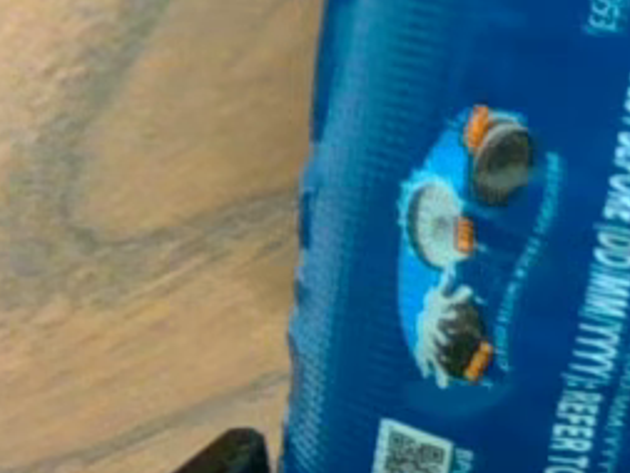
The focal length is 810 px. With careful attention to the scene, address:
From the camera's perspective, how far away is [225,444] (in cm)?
9.3

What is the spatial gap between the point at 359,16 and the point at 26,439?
0.377 ft

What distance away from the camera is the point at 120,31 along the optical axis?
0.406 feet

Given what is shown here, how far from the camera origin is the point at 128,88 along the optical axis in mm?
125

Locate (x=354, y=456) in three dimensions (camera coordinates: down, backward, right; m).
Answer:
(0.017, -0.066, 0.003)

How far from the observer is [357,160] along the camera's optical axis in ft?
0.203

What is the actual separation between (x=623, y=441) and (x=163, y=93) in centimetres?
8.6

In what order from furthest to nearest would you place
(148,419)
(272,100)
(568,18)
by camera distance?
1. (148,419)
2. (272,100)
3. (568,18)

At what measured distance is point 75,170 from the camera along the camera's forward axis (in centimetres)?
13.3

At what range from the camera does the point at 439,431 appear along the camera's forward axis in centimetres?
6.1

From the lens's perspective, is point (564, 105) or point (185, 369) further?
point (185, 369)

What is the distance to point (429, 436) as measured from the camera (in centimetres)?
6.1

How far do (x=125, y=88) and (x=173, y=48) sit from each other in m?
0.011

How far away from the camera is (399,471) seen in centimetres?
6.3

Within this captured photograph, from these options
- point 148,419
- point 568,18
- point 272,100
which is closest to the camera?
point 568,18

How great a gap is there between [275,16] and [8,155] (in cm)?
5.4

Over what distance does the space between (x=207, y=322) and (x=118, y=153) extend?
2.9cm

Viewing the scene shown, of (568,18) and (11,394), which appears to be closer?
(568,18)

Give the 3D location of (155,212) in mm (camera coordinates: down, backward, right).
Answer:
(-4, -127, -23)

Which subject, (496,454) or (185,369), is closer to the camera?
(496,454)

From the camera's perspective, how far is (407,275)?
0.198ft

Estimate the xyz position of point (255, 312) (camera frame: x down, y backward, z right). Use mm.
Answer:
(11, -121, -8)

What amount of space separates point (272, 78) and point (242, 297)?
3.2cm
